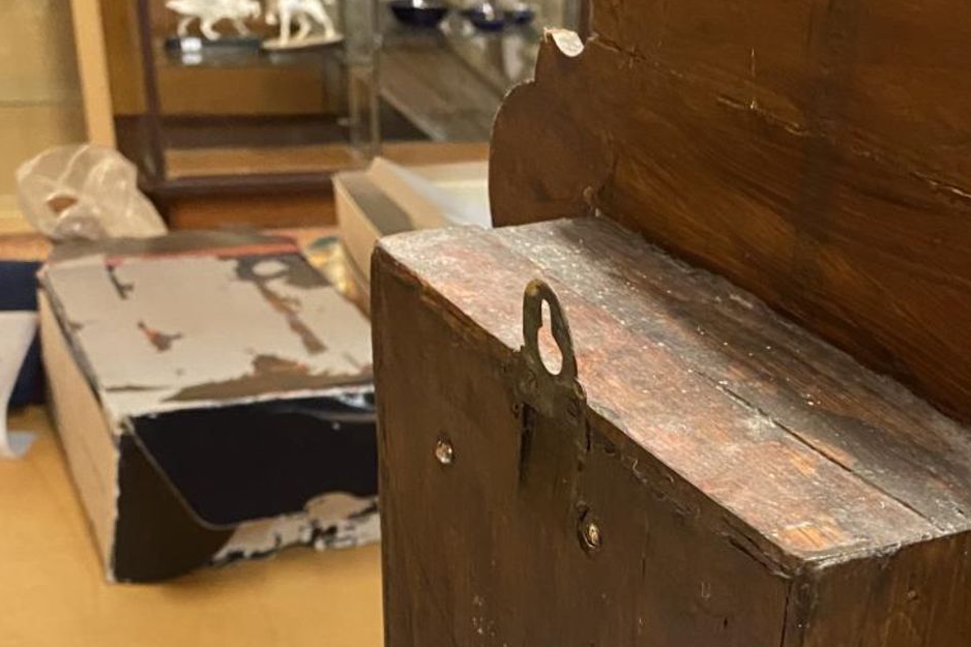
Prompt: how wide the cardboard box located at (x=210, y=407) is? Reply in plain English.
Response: Around 0.30 metres, I'd say.

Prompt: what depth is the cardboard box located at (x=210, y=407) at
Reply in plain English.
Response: I'd say 1.80 metres.

